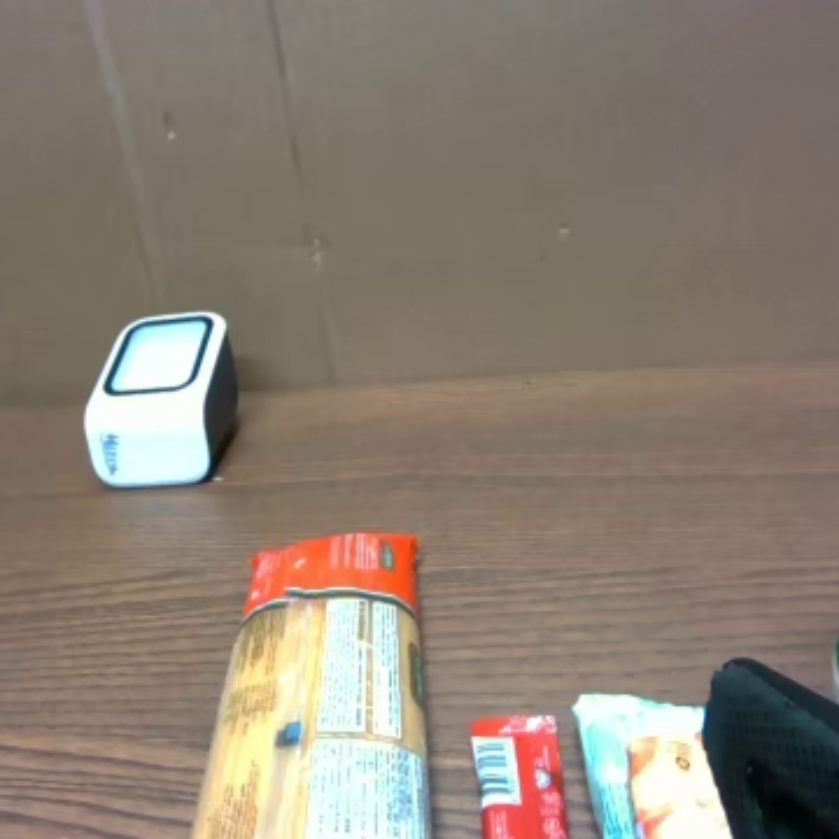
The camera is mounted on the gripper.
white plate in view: nope
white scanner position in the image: (164, 399)
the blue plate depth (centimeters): not in frame
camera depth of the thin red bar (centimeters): 27.4
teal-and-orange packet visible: yep
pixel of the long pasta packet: (325, 698)
